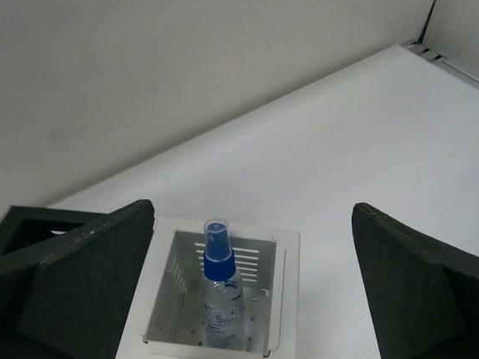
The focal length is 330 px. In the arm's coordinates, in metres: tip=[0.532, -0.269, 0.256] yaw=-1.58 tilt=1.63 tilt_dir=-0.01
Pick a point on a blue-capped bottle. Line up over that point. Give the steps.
Blue-capped bottle: at (221, 281)
Spot straight below the gripper: (248, 338)
Error right in the picture: about -0.020 m
Error up in the picture: about 0.010 m
Picture right, in the arm's axes = (cos(yaw), sin(yaw)) = (cos(-1.58), sin(-1.58)) = (-0.009, -1.000)
Picture up, in the arm's axes = (-sin(yaw), cos(yaw)) = (1.000, -0.009)
Move = error right * picture right + error up * picture up = -0.020 * (-0.009, -1.000) + 0.010 * (1.000, -0.009) = (0.010, 0.020) m
Goal = tip + move = (0.532, -0.269) + (0.010, 0.020) = (0.542, -0.249) m
Distance to move = sqrt(0.010^2 + 0.020^2) = 0.022 m
Lined up to begin with (within 0.02 m)? 0.022 >= 0.02, so no
